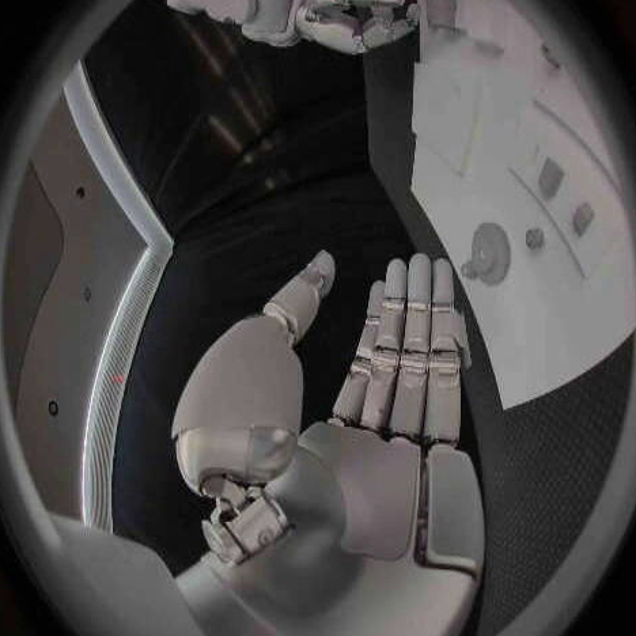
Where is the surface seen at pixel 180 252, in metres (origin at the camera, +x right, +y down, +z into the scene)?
(-1.769, -0.678, 1.964)

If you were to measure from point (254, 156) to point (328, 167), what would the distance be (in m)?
0.581

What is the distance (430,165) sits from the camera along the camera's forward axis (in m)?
0.224

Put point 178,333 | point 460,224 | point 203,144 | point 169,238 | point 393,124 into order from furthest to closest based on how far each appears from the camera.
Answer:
point 169,238 → point 178,333 → point 203,144 → point 393,124 → point 460,224

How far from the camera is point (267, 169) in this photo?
4.333 feet

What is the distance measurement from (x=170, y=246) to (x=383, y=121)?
2.869 metres

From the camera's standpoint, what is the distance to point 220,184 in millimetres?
1410

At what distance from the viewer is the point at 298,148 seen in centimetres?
116.0

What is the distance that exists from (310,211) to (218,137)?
33.46 inches

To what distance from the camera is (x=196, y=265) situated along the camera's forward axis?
165.1 cm

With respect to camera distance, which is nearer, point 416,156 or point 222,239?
point 416,156

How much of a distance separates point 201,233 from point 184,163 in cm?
83.3

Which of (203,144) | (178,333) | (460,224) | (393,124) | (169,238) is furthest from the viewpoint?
(169,238)

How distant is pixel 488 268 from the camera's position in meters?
0.155

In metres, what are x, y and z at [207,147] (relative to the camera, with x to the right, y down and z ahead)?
(-0.850, -1.042, 1.054)

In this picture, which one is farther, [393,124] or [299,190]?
[299,190]

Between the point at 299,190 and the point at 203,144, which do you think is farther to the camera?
the point at 299,190

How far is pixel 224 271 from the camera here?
56.13 inches

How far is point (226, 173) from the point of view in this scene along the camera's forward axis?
1314 millimetres

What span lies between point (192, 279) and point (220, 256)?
15.17 inches

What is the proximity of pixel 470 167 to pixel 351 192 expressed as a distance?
51.09 inches

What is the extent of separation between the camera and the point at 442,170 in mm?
201

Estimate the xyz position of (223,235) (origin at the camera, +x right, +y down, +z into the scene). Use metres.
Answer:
(-0.942, -0.656, 1.661)
